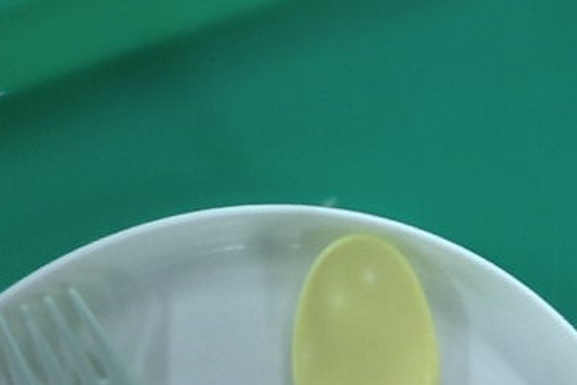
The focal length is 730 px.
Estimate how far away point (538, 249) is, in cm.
18.8
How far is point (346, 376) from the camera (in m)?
0.176
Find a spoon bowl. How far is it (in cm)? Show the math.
Position in the image: (365, 352)
Opposite edges: (291, 368), (438, 368)
Size in the image = 438 - 291 = 147 px
Actual size ~ 3.6 cm
Depth = focal length * actual size / size in the image = 730 * 3.6 / 147 = 17.9 cm
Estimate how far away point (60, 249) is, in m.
0.177
